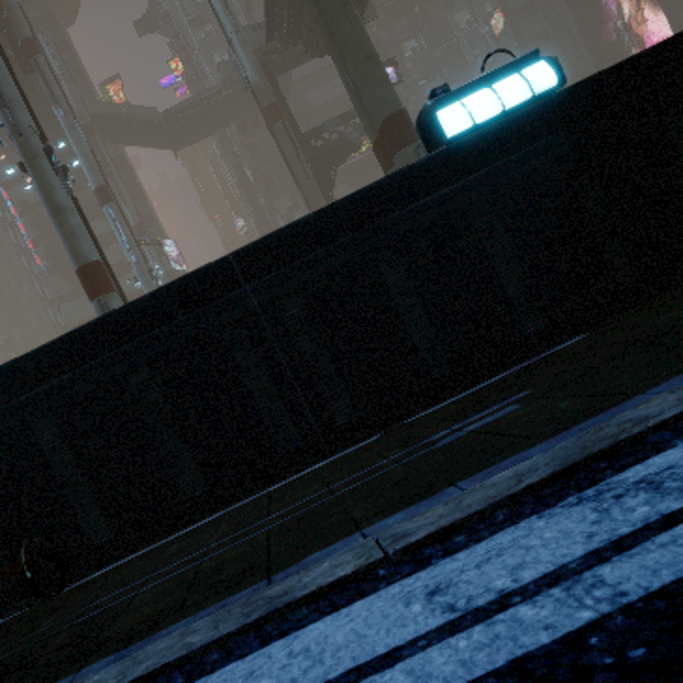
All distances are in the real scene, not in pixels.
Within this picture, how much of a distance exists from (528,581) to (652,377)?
5.67 ft

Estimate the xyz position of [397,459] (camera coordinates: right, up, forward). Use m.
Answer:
(0.32, -0.72, 3.56)

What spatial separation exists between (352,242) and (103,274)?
48.8 feet

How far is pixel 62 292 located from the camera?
185ft

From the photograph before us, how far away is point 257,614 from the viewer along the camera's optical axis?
1793 mm

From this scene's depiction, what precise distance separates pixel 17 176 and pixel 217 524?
209ft

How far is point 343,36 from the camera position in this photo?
20.1 metres

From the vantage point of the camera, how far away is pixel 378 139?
20924mm

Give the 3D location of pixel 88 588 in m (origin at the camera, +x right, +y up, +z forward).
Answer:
(-1.89, -1.84, 4.07)

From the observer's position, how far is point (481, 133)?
18.9 feet

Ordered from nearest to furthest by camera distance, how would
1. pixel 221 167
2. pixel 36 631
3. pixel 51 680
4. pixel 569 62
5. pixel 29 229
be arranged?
1. pixel 51 680
2. pixel 36 631
3. pixel 29 229
4. pixel 569 62
5. pixel 221 167

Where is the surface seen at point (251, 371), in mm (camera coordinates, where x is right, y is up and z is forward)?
(-790, -282, 5109)

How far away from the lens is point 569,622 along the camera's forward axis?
1.09 meters

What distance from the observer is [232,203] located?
81894 mm

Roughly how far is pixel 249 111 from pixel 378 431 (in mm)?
57621

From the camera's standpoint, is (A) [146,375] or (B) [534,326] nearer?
(A) [146,375]

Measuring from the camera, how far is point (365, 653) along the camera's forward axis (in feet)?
4.21

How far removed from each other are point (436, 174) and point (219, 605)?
14.6ft

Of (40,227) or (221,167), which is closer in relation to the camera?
(40,227)

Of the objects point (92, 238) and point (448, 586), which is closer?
point (448, 586)

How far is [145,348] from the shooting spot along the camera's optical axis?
502 centimetres

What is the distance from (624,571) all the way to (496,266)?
447cm

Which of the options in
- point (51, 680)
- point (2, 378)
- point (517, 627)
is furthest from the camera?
point (2, 378)
